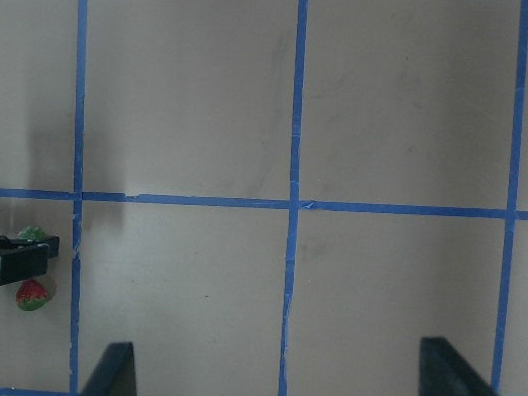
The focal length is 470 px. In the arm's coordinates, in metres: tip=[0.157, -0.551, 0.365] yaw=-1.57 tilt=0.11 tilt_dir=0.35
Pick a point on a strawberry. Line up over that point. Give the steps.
Strawberry: pixel (31, 296)
Spot straight below the gripper: (266, 233)
Error right in the picture ≈ -0.260 m
Error up in the picture ≈ -0.063 m
Picture right, in the arm's axes = (cos(yaw), sin(yaw)) = (cos(-1.57), sin(-1.57)) = (0.001, -1.000)
Picture up, in the arm's axes = (-sin(yaw), cos(yaw)) = (1.000, 0.001)
Move = error right × picture right + error up × picture up = -0.260 × (0.001, -1.000) + (-0.063) × (1.000, 0.001) = (-0.063, 0.260) m
Target = tip + move = (0.157, -0.551) + (-0.063, 0.260) = (0.094, -0.291) m
Distance to move = √((-0.063)² + 0.260²) = 0.268 m
Already lined up (within 0.02 m)? 0.268 ≥ 0.02, so no
